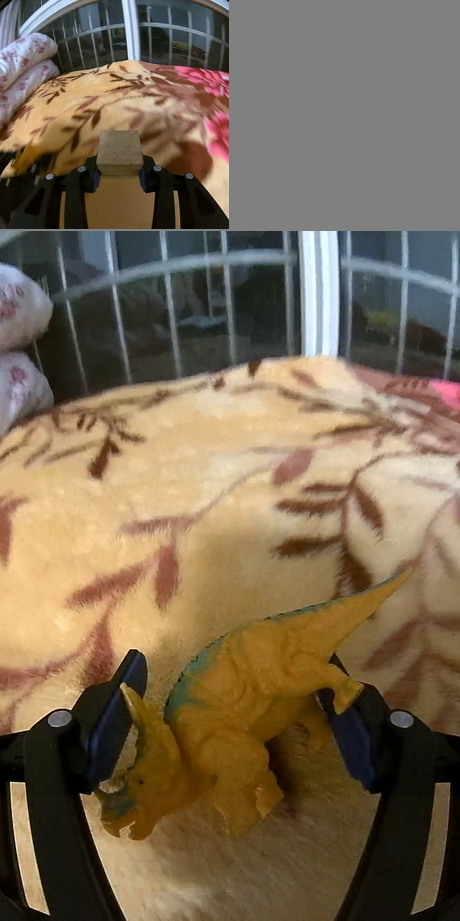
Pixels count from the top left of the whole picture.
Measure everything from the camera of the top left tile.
- How far off is the plain wooden block at column 119, row 151 from whoever took this picture (mm)? Digits only.
= 88
- the depth at the blanket at column 119, row 98 (mm)? Digits only.
= 270
- I want to know how far point column 194, row 119 is from the camera. Measure in mm. Digits only.
= 185
- At what distance from the camera does point column 68, row 149 appear (mm)? Digits only.
= 178
- Tell me which of point column 97, row 164 and point column 107, row 125 is more distant from the lens.
= point column 107, row 125
- What's the depth to point column 53, row 41 (mm)? Digits only.
= 439
